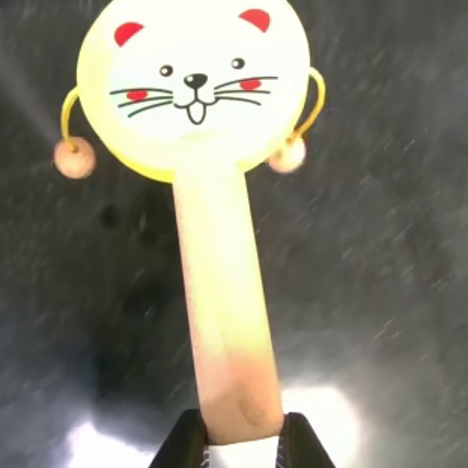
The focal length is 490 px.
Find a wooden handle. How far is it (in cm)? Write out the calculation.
Position in the image: (237, 376)
Edges: (202, 157), (246, 440)
Size in the image = √((246 − 202)² + (440 − 157)²) = 286 px
Physical size ≈ 5.4 cm
Depth = focal length × physical size ÷ size in the image = 490 × 5.4 ÷ 286 = 9.3 cm
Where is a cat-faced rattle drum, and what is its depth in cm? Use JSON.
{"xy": [179, 47], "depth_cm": 9.8}
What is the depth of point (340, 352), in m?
0.21
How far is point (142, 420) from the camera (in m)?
0.20
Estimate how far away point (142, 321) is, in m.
0.20
